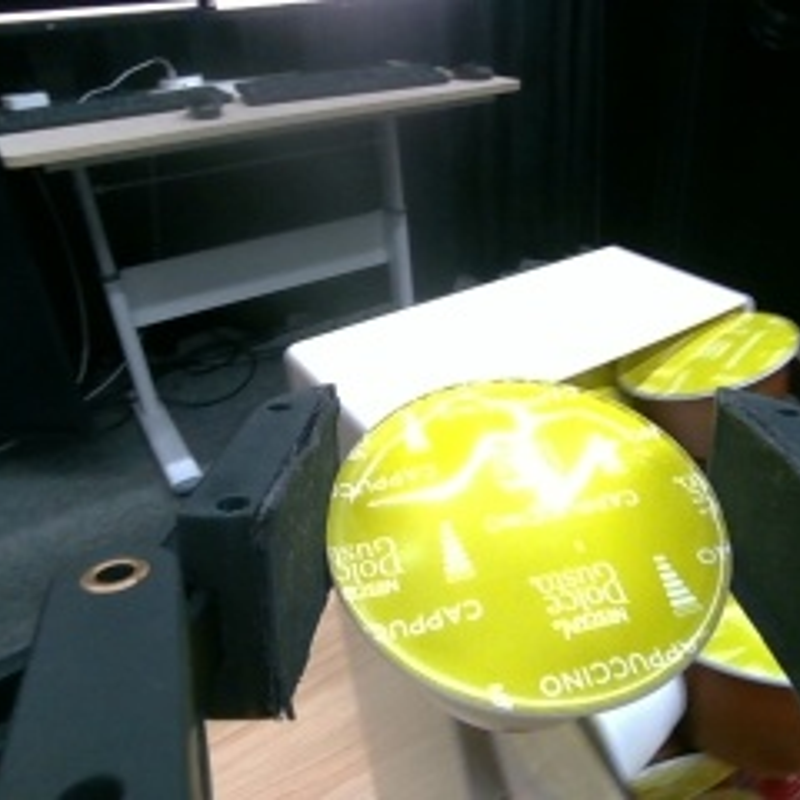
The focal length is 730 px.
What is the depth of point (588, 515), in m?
0.09
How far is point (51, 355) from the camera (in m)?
1.44
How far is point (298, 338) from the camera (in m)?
2.18
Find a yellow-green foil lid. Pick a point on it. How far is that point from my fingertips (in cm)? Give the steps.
Where the fingertips would meet: at (515, 448), depth ≈ 11.4 cm
Yellow-green foil lid: at (528, 541), depth ≈ 8.4 cm
Ahead = object depth - fingertip depth = 8.4 - 11.4 = -3.0 cm
Right of the fingertips ≈ -0.1 cm
Down from the fingertips ≈ 0.9 cm
Total distance = √(ahead² + right² + down²) = √((-3.0)² + (-0.1)² + 0.9²) = 3.1 cm
